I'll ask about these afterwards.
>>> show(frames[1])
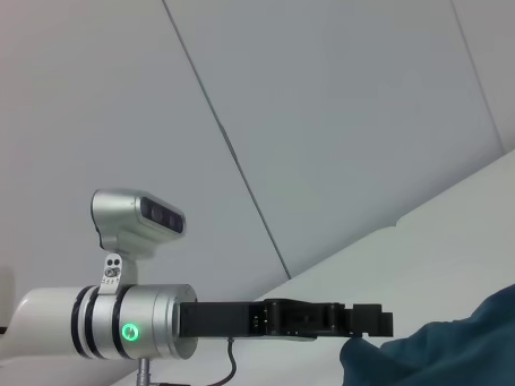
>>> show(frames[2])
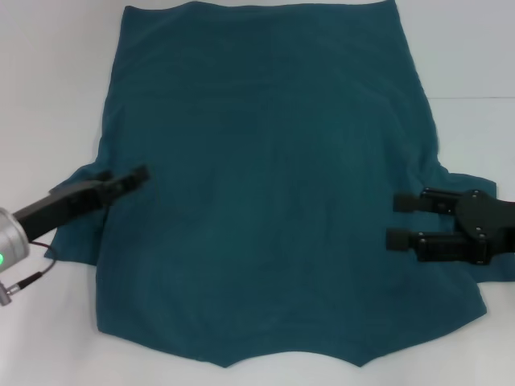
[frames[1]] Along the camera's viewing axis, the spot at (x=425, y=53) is 0.973 m out.
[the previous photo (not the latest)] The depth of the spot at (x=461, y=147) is 1.015 m.
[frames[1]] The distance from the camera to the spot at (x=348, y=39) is 0.931 m.
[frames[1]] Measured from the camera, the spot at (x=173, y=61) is 0.860 m away.
